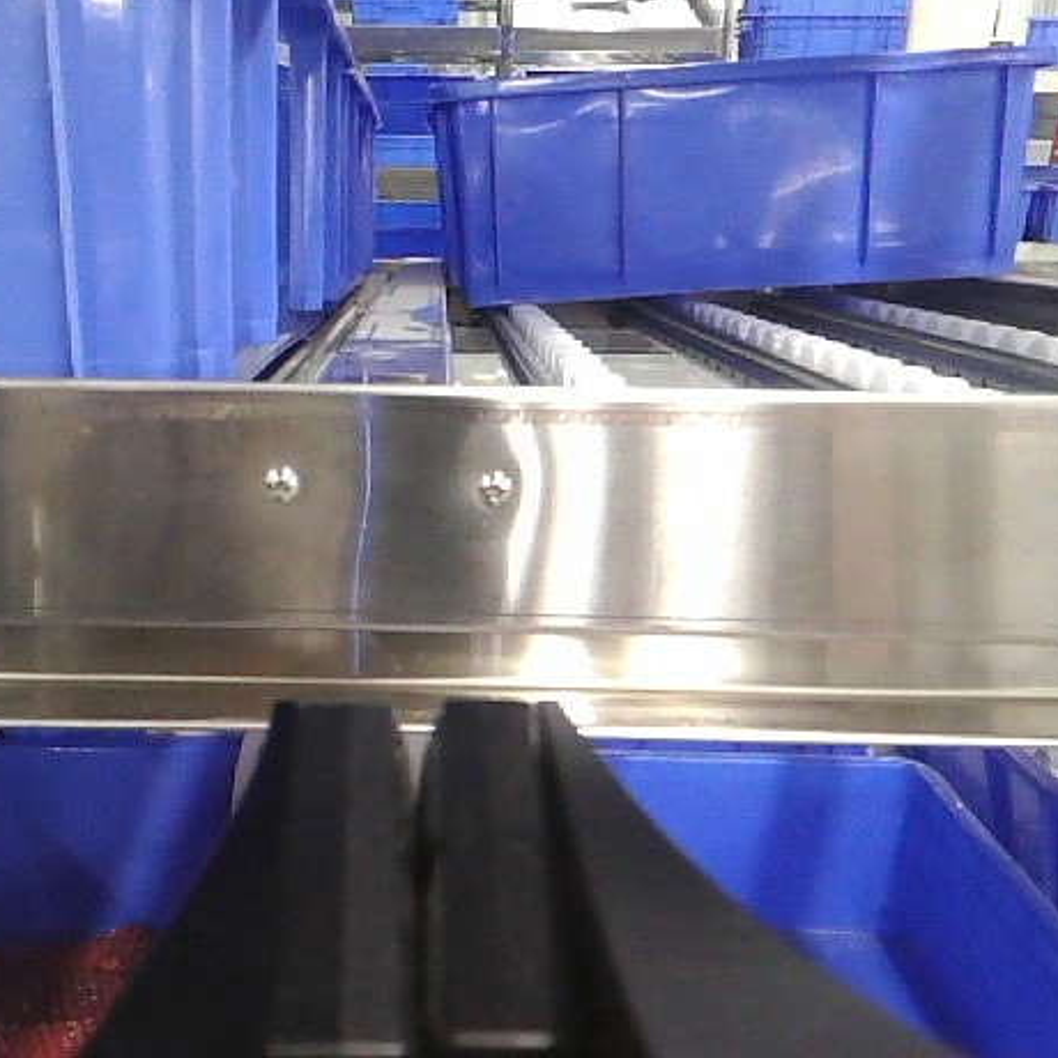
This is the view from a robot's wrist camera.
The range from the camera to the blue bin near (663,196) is 90cm.
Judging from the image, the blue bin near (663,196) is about 45cm long.
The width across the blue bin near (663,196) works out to 17cm.
